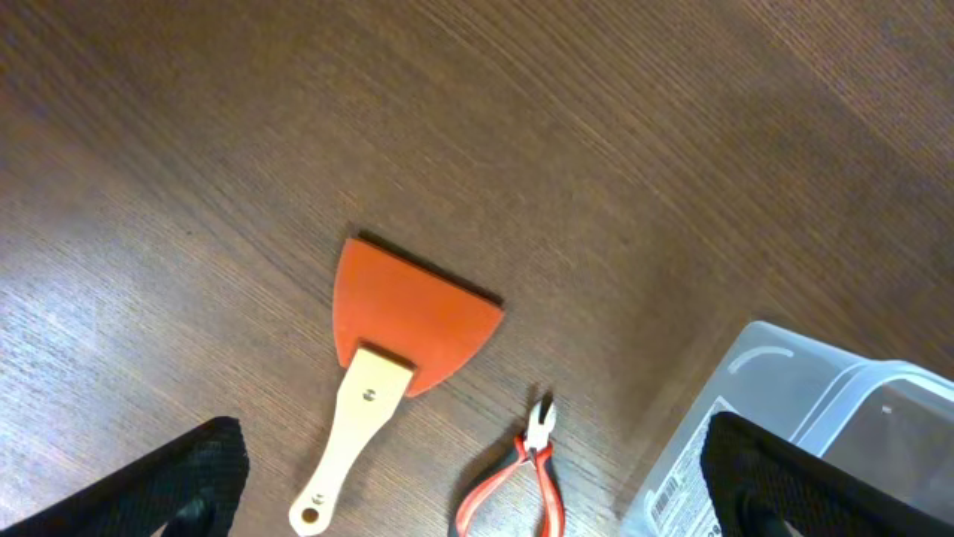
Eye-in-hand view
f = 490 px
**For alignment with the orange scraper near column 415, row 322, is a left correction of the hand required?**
Yes

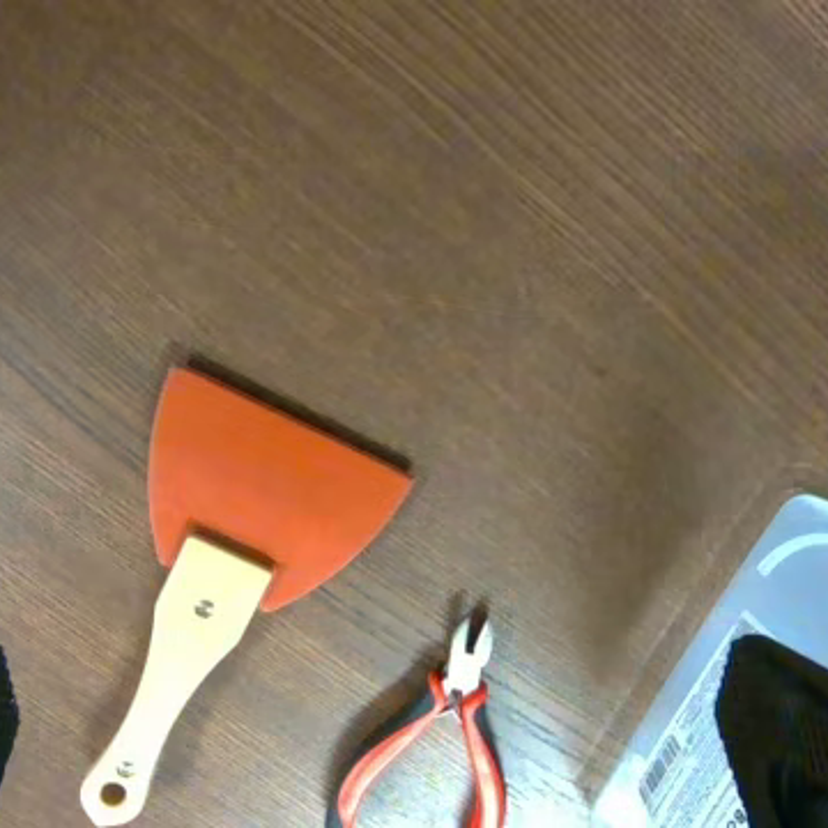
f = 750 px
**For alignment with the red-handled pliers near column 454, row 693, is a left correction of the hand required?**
No

